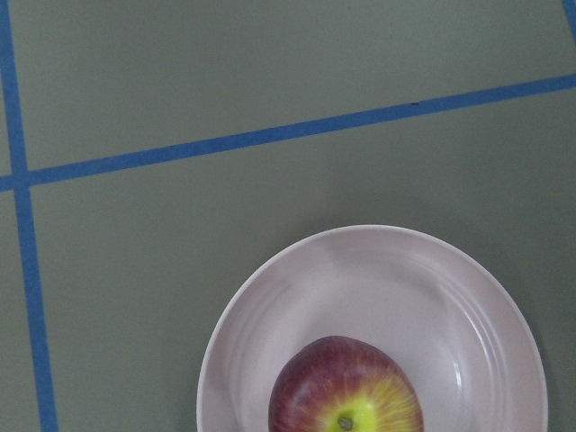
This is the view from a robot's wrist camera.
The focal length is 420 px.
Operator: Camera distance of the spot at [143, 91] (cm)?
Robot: 28.2 cm
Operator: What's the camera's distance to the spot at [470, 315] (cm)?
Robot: 25.7 cm
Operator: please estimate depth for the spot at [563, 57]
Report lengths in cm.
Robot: 29.8 cm
